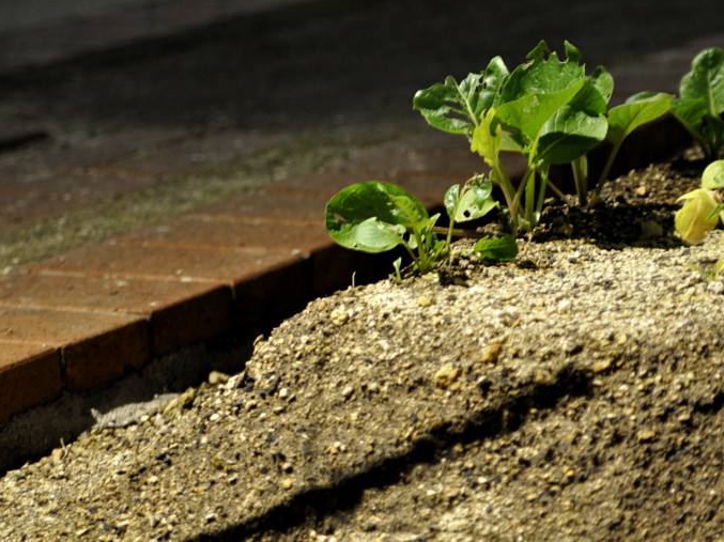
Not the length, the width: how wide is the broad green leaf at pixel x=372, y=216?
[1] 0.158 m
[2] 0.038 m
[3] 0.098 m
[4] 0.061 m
2
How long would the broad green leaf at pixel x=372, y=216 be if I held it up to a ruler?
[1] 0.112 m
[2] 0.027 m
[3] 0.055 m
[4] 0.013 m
3
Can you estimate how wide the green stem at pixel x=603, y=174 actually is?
0.004 m
